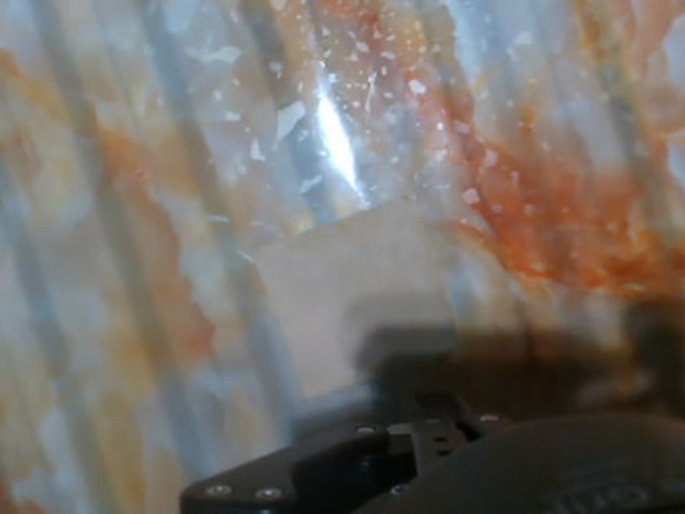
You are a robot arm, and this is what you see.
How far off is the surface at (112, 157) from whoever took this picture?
~28.8 centimetres.
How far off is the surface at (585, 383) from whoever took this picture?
~28.5 centimetres.
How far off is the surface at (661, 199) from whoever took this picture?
~28.1 centimetres.
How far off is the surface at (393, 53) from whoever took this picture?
~28.3 centimetres.
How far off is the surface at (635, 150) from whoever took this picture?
~28.1 centimetres.
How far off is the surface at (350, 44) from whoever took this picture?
~28.3 centimetres.
